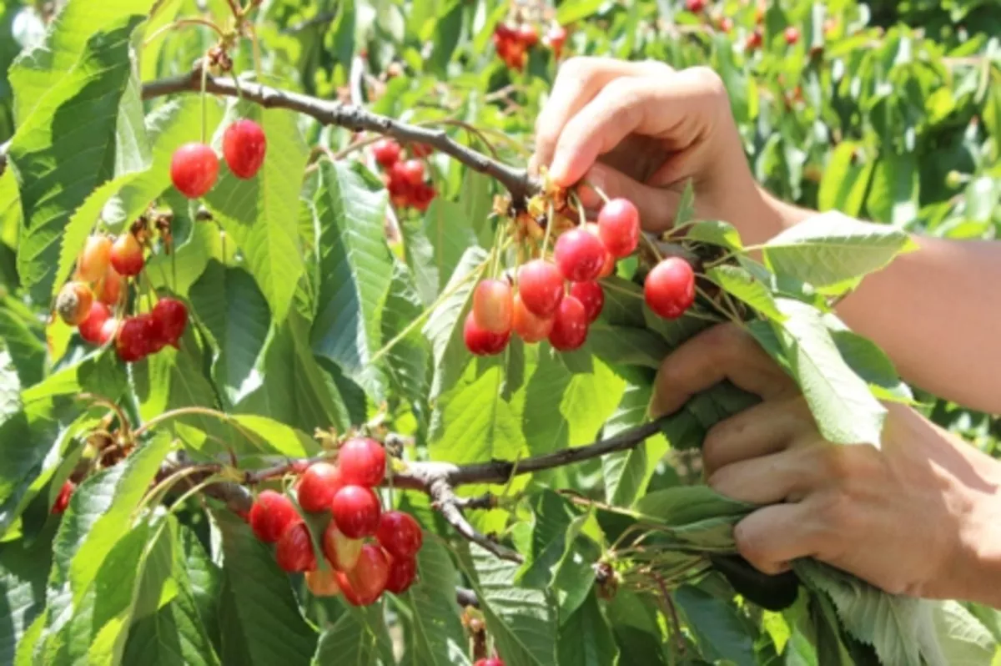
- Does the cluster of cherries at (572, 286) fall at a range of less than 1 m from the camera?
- Yep
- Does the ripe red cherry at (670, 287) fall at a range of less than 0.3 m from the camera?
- Nope
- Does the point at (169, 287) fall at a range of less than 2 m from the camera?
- Yep
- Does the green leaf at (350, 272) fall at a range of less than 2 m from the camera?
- Yep
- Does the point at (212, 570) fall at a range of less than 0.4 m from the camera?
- Nope
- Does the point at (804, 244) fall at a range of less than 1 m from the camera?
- Yep
